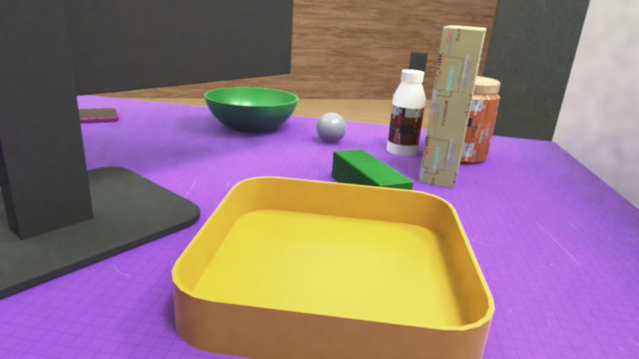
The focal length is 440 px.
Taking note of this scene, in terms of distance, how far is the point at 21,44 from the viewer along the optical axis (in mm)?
302

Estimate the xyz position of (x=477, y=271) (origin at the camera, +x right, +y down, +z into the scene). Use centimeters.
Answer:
(10.4, 6.1, 28.9)

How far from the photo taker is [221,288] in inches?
12.20

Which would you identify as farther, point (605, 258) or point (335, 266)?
point (605, 258)

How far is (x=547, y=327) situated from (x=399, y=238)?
135 millimetres

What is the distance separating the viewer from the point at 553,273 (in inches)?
14.31

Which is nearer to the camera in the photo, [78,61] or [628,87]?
[78,61]

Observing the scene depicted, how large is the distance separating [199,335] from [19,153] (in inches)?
7.71

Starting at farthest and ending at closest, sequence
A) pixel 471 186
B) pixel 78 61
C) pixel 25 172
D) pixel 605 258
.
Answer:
pixel 471 186 → pixel 605 258 → pixel 78 61 → pixel 25 172

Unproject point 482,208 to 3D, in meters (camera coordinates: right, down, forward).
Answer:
(0.177, 0.031, 0.477)

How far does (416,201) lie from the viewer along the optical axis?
1.354ft

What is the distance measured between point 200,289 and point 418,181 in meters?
0.316

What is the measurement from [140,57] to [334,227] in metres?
0.235

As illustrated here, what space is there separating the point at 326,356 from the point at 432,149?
1.072ft

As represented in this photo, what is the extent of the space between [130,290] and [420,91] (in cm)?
45.0

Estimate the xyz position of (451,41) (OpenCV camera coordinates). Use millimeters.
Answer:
(142, -148, 472)

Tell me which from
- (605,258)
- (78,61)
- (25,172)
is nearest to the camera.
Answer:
(25,172)

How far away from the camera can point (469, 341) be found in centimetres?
24.1

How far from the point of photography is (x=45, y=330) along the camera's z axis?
26.6 cm

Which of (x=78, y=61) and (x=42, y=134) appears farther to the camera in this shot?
(x=78, y=61)

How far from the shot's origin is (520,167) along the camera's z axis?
61.6 centimetres

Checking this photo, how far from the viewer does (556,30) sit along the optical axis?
157.0cm

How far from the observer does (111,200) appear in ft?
1.355
